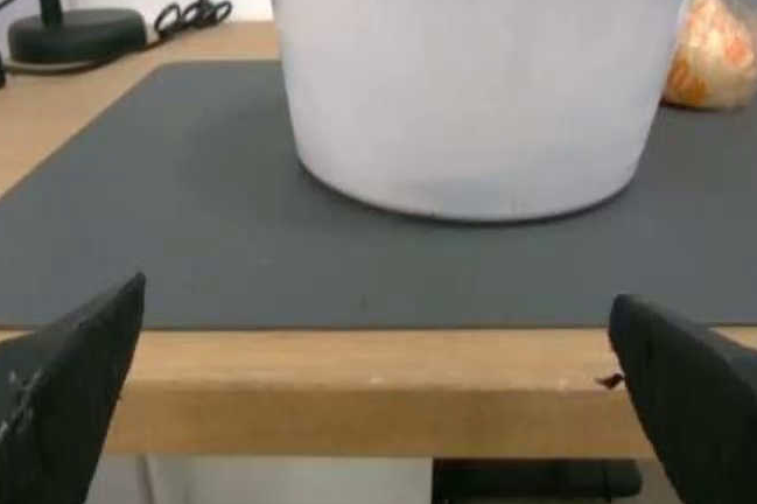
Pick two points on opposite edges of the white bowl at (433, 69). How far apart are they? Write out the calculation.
True span ~ 17.3 cm
Edges: (283, 73), (669, 65)
Span in pixels = sqrt((669 - 283)**2 + (73 - 65)**2) = 386 px
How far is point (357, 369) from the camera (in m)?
0.183
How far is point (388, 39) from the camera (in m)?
0.221
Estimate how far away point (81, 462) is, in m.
0.095
